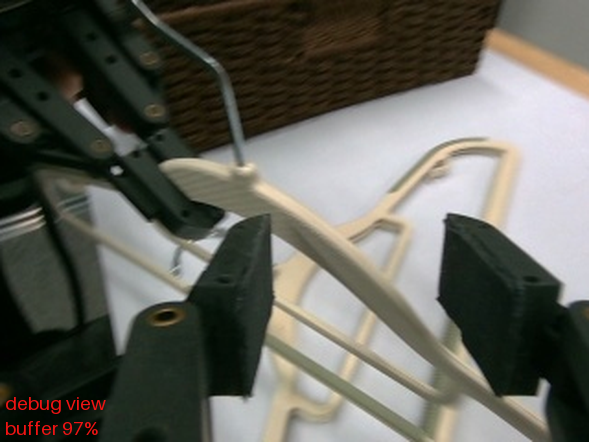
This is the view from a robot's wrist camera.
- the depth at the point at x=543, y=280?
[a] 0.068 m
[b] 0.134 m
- a
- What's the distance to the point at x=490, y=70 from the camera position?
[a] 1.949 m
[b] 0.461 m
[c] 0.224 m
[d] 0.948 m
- b
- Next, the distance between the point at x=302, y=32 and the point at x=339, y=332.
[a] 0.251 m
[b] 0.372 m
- a
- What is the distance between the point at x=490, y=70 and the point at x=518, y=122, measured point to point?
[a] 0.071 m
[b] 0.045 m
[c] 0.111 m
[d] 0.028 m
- c
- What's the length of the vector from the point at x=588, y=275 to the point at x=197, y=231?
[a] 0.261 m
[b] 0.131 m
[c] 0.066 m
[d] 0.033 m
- a
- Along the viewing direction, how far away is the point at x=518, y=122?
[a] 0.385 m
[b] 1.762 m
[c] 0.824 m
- a
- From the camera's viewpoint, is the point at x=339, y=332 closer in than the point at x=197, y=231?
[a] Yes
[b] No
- b
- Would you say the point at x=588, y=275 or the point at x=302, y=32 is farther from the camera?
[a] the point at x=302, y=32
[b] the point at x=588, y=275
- a
